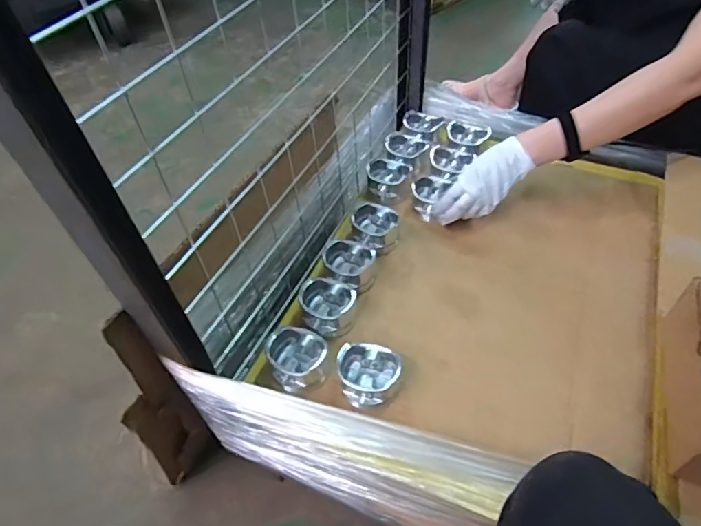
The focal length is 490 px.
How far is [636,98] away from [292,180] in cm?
51.5

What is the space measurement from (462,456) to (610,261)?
43.2cm

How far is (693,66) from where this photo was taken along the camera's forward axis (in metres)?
0.65

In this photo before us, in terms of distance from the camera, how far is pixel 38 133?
286mm

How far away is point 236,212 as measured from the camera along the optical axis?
55.3 cm

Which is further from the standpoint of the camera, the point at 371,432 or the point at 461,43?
the point at 461,43

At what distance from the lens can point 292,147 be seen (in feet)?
2.02

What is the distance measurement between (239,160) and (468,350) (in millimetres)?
814

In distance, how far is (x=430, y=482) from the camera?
522mm

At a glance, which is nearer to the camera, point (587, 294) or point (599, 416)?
point (599, 416)

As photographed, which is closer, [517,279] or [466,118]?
[517,279]

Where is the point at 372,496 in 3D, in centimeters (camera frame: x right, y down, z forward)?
(2.7, 27.4, 58.9)

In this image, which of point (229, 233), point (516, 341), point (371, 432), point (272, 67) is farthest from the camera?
point (272, 67)

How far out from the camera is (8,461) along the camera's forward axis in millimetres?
918

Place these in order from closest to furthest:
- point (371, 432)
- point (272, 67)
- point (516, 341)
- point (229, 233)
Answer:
point (371, 432) < point (229, 233) < point (516, 341) < point (272, 67)

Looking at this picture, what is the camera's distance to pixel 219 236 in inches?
21.21

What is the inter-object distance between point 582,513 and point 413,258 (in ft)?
1.53

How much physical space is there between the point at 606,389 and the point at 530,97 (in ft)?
1.87

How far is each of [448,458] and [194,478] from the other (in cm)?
52.3

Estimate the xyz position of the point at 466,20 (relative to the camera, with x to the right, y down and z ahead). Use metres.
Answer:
(0.424, -0.886, 1.777)

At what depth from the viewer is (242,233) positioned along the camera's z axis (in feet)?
1.88

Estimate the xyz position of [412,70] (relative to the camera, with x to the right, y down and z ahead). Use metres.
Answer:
(0.116, -0.358, 0.908)

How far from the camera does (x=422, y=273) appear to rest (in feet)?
2.40
